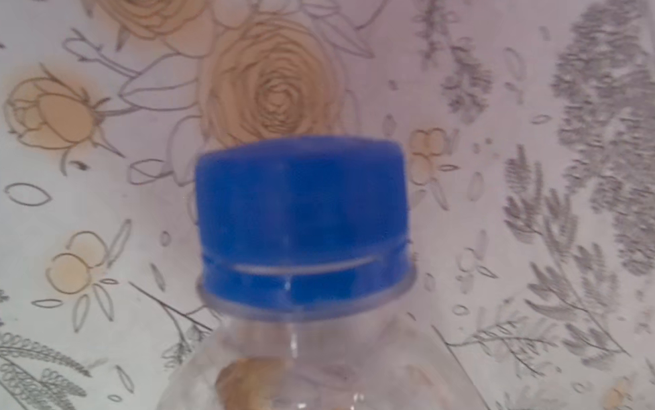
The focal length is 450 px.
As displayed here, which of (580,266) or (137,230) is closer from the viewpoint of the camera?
(137,230)

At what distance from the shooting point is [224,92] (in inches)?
4.98

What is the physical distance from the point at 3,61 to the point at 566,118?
0.557ft

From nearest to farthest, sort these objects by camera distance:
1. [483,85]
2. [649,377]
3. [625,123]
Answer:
[483,85] < [625,123] < [649,377]

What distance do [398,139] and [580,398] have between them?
0.458 feet

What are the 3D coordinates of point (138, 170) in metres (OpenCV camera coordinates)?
(-0.051, -0.008, 0.123)

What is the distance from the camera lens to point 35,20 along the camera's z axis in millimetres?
111

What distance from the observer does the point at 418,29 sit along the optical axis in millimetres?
141

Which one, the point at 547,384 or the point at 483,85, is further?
the point at 547,384

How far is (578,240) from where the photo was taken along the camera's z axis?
174 mm

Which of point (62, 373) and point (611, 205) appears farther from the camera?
point (611, 205)

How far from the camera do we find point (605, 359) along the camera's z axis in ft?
0.625

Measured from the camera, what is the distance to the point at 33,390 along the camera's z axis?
4.81 inches

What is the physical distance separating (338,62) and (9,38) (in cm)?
8.2

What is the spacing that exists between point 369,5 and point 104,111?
3.07 inches

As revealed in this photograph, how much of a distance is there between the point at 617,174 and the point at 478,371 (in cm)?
8.9

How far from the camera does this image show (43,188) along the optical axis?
116 mm

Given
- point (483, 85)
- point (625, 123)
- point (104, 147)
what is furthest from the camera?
point (625, 123)

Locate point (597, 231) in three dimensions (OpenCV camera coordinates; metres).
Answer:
(0.106, 0.010, 0.177)

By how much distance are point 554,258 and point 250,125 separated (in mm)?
124

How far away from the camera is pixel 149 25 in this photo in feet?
0.389

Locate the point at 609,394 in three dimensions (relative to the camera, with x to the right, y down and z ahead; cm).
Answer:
(12.6, 8.0, 19.5)

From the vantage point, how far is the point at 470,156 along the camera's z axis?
0.154 metres
